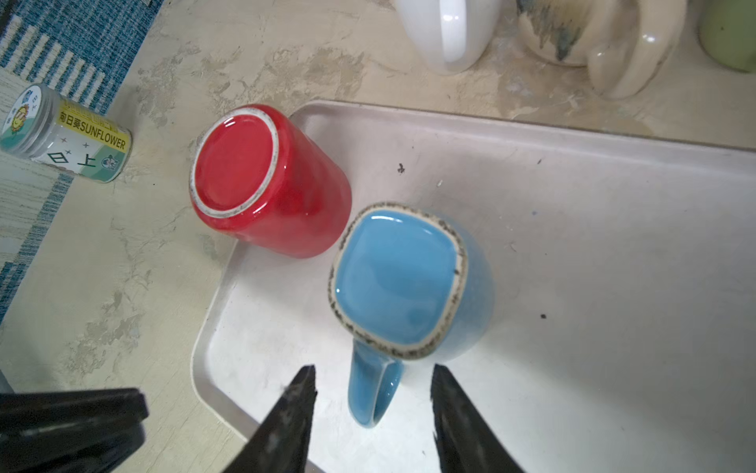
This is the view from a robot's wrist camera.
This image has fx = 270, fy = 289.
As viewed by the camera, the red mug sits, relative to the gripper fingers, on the left.
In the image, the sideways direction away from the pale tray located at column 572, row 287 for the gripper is left.
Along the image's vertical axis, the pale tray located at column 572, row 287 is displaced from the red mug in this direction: down.
